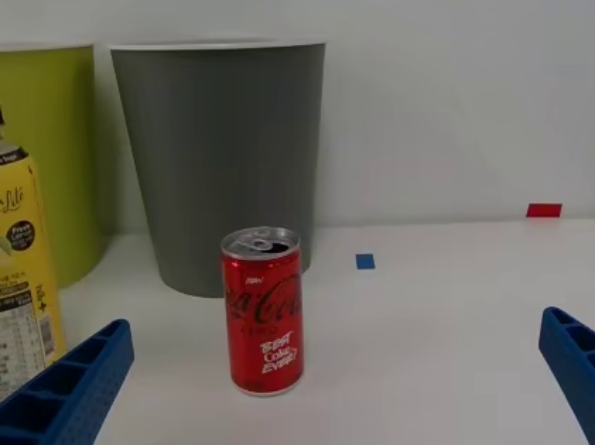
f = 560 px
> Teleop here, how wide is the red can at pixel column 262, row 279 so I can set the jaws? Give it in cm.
I'd say 5.0 centimetres.
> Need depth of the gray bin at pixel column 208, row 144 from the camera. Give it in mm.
Depth: 466 millimetres.
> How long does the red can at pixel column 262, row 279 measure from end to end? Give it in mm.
113 millimetres or so.
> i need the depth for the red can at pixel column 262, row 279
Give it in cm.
Somewhere near 35.3 centimetres.
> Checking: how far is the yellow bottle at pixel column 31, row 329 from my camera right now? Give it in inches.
Its depth is about 14.5 inches.
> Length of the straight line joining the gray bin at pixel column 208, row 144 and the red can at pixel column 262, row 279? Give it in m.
That's roughly 0.156 metres.
